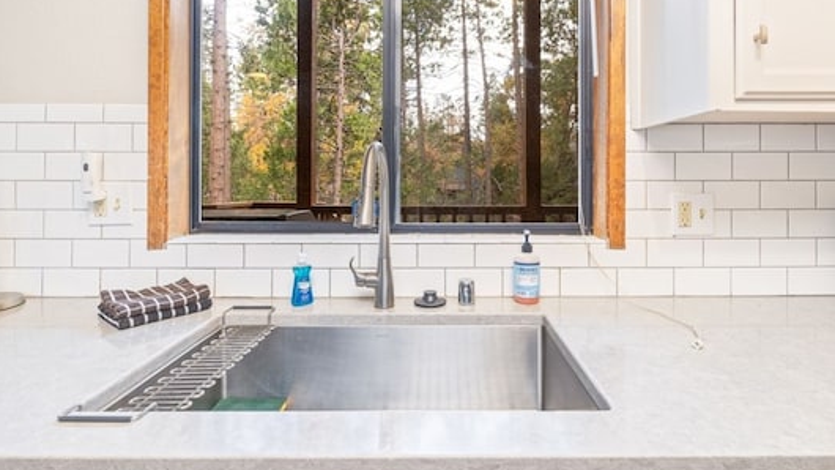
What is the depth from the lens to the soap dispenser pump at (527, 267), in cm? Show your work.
Edges: (526, 229), (526, 305)
Physical span across the view ≈ 19.3 cm
Apparent span = 305 - 229 = 76 px
Focal length ≈ 530 px
Depth = focal length * physical span / apparent span = 530 * 19.3 / 76 = 134.6 cm
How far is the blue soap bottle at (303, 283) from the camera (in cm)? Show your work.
Edges: (302, 252), (302, 307)
Physical span across the view ≈ 14.0 cm
Apparent span = 307 - 252 = 55 px
Depth = focal length * physical span / apparent span = 530 * 14.0 / 55 = 134.9 cm
